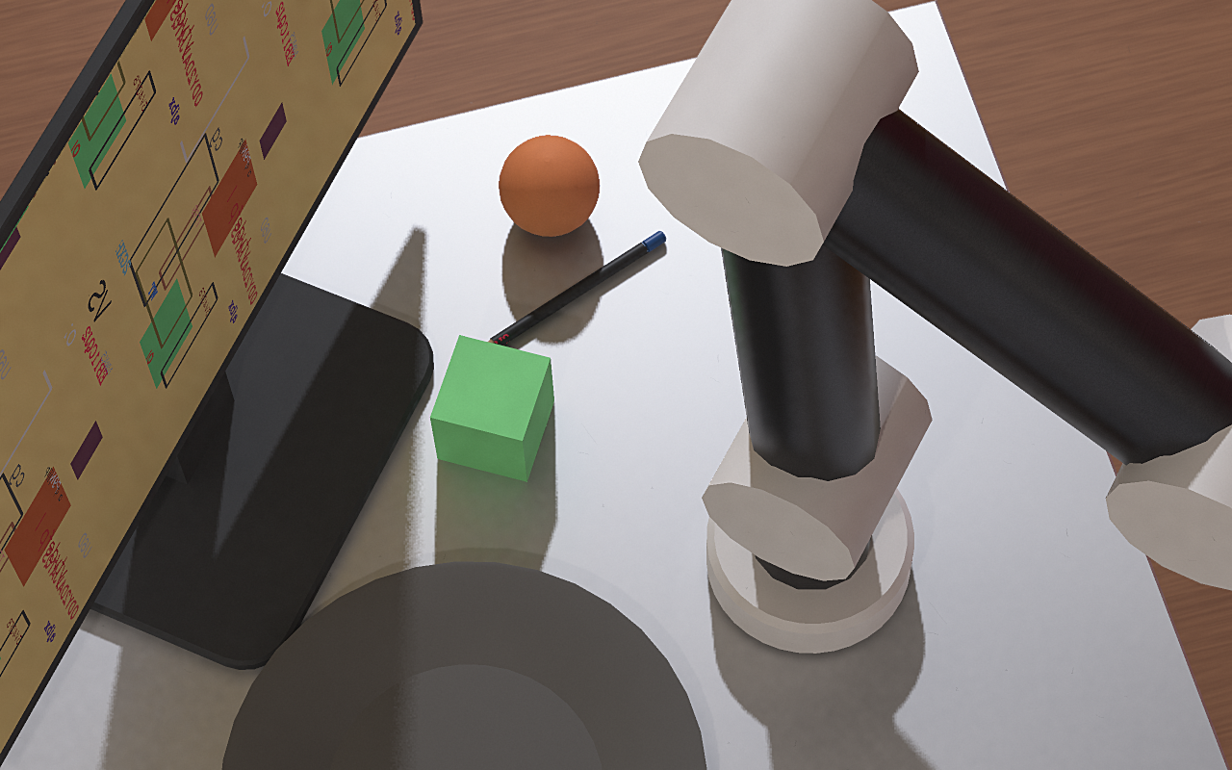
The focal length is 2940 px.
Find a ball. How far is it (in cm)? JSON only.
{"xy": [549, 186], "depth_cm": 161.4}
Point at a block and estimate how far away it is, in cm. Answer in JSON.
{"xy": [493, 408], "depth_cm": 155.5}
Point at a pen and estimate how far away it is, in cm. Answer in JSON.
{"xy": [578, 289], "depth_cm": 163.7}
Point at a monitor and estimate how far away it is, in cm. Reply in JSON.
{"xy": [191, 337], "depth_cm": 147.7}
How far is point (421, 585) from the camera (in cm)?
154.8
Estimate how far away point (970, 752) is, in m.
1.52
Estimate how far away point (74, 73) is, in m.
2.61
